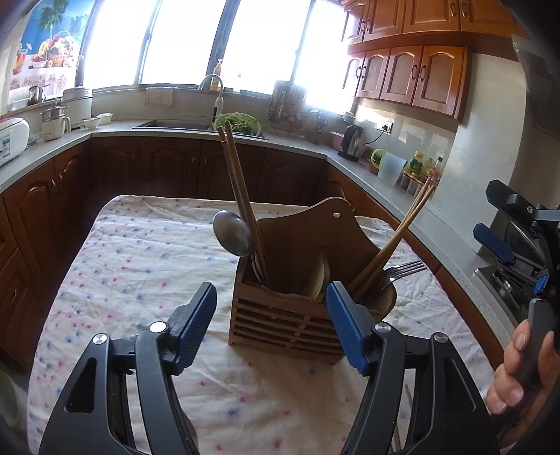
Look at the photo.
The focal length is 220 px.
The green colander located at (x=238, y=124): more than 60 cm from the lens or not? Yes
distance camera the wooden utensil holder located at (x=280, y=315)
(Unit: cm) 18.9 cm
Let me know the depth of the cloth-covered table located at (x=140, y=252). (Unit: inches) 12.6 in
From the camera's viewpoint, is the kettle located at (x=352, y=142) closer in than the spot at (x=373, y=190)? No
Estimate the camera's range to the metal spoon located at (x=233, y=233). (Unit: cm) 14.7 cm
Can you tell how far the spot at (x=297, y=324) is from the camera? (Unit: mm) 193 mm
